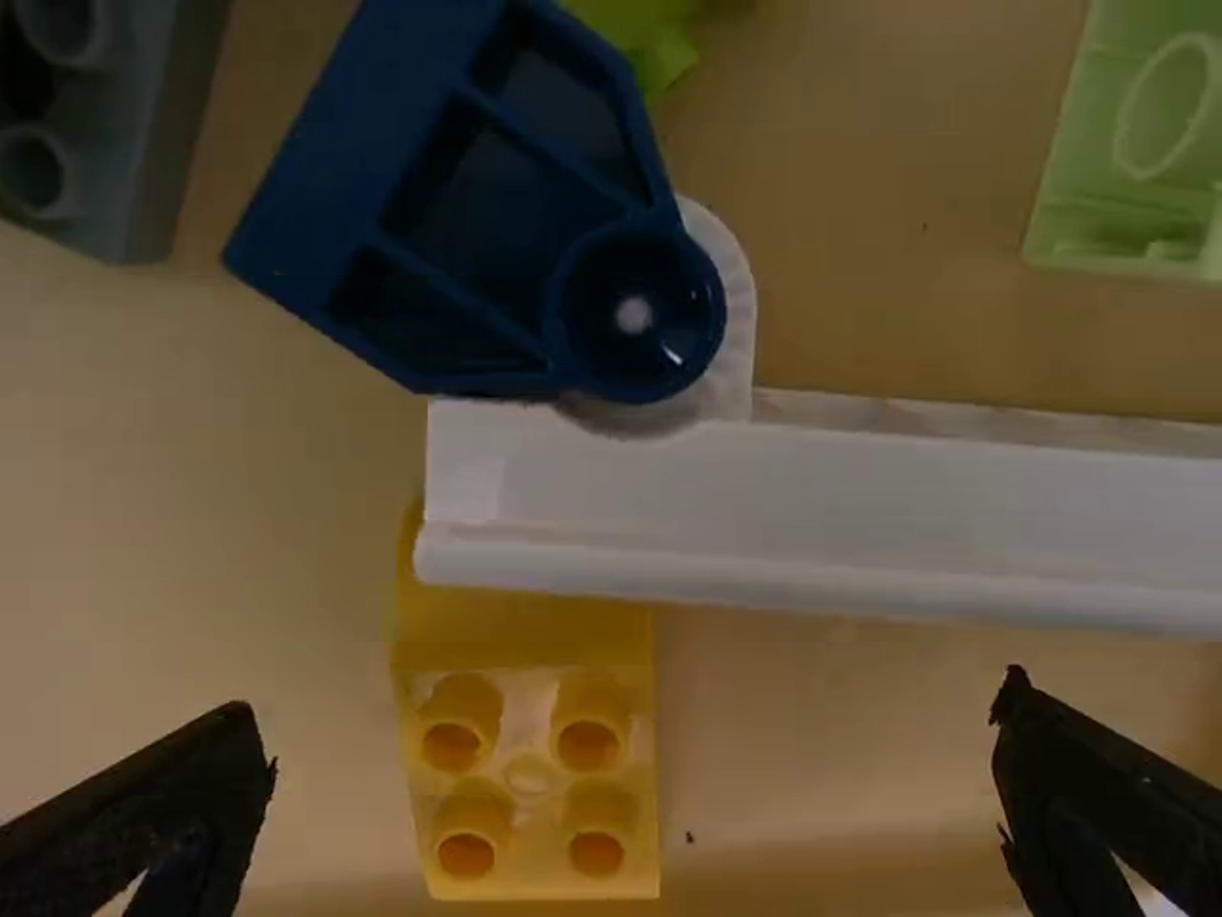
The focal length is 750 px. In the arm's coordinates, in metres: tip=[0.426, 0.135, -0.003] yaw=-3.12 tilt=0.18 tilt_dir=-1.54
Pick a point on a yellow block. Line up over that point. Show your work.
Yellow block: pixel (531, 774)
Where the gripper would land: (631, 736)
Offset right in the picture ≈ -0.013 m
Offset up in the picture ≈ -0.005 m
Picture right, in the arm's axes = (cos(yaw), sin(yaw)) = (cos(-3.12), sin(-3.12)) = (-1.000, -0.022)
Picture up, in the arm's axes = (-sin(yaw), cos(yaw)) = (0.022, -1.000)
Move = offset right * picture right + offset up * picture up = -0.013 * (-1.000, -0.022) + (-0.005) * (0.022, -1.000) = (0.013, 0.005) m
New position = tip + move = (0.426, 0.135) + (0.013, 0.005) = (0.439, 0.140) m
Distance to move = sqrt(0.013^2 + 0.005^2) = 0.014 m
Lined up before the move (within 0.02 m)? 0.014 < 0.02, so yes
